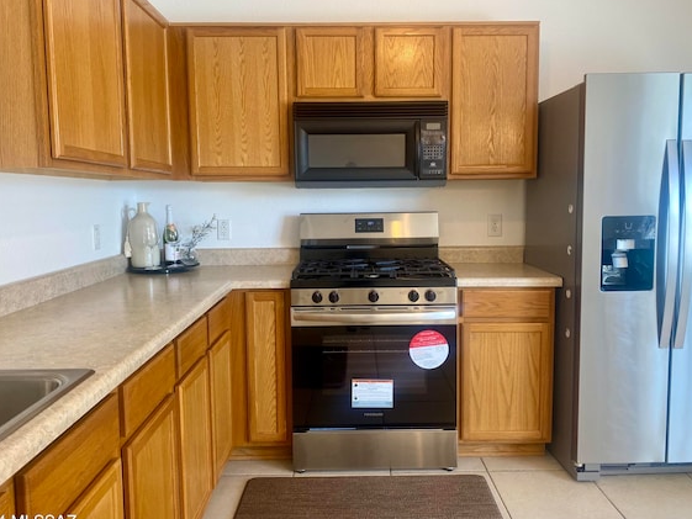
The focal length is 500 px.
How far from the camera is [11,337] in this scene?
1.42m

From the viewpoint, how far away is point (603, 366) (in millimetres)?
2174

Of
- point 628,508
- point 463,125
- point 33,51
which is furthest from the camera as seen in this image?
point 463,125

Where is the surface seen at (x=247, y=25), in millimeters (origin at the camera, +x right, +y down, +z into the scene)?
(-487, -1159, 2459)

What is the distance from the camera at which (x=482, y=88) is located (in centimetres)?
247

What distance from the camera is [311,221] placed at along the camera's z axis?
2773 mm

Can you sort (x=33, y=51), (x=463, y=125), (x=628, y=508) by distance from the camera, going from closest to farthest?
(x=33, y=51)
(x=628, y=508)
(x=463, y=125)

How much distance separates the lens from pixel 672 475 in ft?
7.58

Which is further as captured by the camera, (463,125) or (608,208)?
(463,125)

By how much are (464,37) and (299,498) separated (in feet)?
7.50

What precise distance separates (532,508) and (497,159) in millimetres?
1603

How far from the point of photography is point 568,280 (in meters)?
2.25

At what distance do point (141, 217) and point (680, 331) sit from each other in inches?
101

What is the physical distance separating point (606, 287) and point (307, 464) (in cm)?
156

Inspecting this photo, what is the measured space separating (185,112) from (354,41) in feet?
3.01

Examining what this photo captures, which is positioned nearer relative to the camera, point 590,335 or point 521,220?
point 590,335

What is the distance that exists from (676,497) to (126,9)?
9.94ft

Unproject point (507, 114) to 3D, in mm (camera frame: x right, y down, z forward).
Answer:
(810, -730, 2489)

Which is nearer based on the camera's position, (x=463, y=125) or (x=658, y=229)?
(x=658, y=229)

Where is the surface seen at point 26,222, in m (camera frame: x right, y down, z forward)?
(-1.18, -0.14, 1.86)

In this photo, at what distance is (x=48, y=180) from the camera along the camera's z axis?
2008 mm

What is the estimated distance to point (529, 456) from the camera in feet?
8.18

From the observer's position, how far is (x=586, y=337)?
2166 mm
